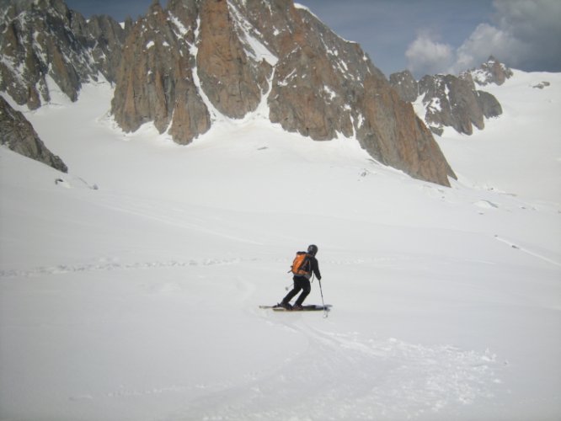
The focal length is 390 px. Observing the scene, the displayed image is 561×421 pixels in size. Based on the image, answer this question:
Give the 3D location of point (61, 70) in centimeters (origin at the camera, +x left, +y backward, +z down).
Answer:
(3850, -6900, -2470)

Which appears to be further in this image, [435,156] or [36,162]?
[435,156]

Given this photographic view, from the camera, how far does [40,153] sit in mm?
23844

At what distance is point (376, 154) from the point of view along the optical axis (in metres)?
50.8

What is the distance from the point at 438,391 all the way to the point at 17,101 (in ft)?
245

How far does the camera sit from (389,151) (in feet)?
173

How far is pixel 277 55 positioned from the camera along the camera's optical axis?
205 feet

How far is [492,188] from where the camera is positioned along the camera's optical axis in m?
74.9

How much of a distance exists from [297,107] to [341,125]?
6.42 metres

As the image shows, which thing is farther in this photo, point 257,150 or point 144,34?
point 144,34

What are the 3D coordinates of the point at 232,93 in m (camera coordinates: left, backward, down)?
(6.67, -53.97, -16.19)

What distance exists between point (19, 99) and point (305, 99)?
1823 inches

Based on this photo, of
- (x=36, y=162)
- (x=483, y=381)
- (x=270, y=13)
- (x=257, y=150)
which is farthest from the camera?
(x=270, y=13)

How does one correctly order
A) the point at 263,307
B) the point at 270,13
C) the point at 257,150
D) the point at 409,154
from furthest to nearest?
the point at 270,13 > the point at 409,154 > the point at 257,150 > the point at 263,307

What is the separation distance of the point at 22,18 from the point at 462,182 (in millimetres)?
85414

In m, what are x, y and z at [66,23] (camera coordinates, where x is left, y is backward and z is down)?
(42.82, -78.25, -37.27)

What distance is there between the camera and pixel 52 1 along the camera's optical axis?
79375mm

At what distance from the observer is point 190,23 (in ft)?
202

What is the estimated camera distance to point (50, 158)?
2472 centimetres

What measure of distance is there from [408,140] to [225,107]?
26.3 metres

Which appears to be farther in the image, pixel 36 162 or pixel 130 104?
pixel 130 104

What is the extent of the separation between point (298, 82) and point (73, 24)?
56.2m

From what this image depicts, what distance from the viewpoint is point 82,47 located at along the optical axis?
79.7 metres
